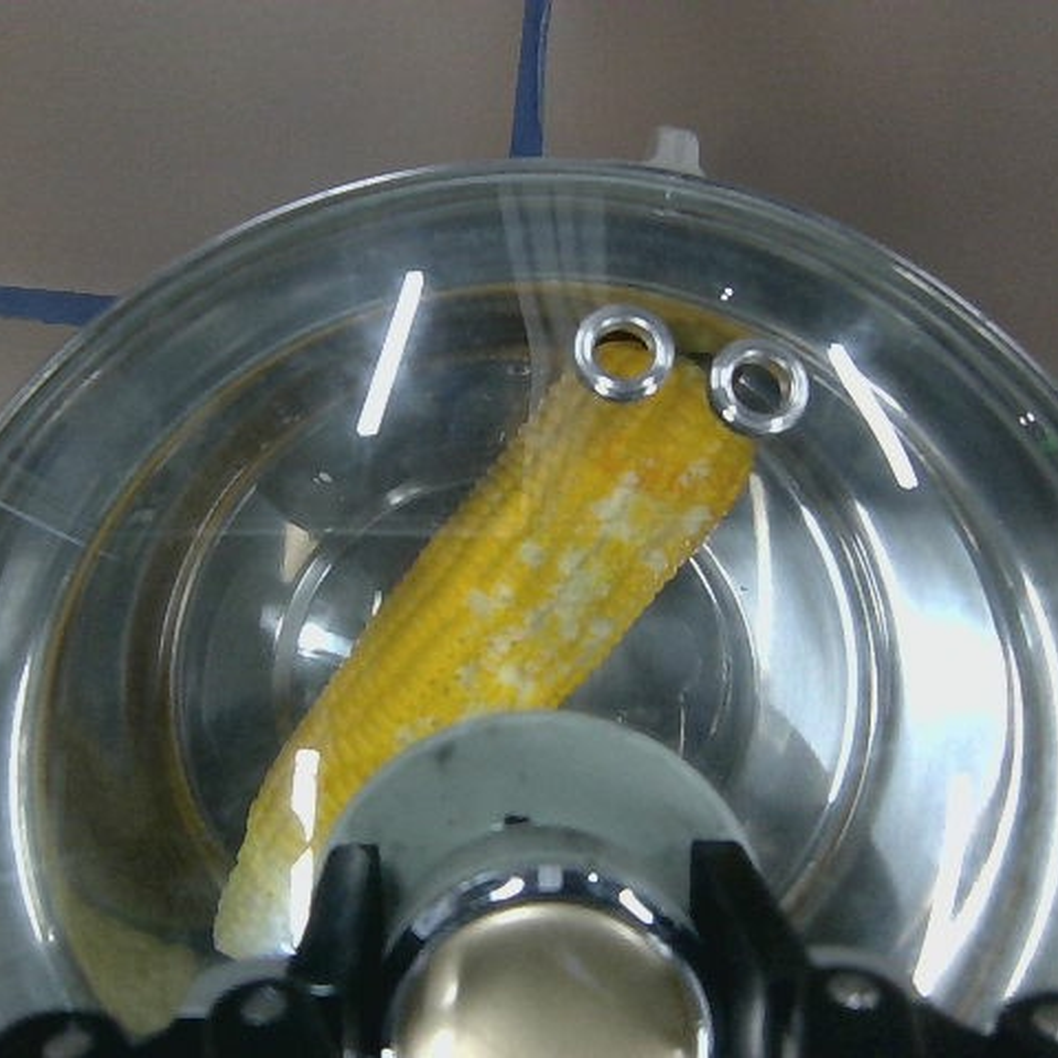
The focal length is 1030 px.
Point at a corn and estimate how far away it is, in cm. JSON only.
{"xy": [519, 618], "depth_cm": 22.8}
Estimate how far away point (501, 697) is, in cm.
23.0
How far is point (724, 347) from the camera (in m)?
0.217
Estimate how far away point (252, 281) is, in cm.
20.1
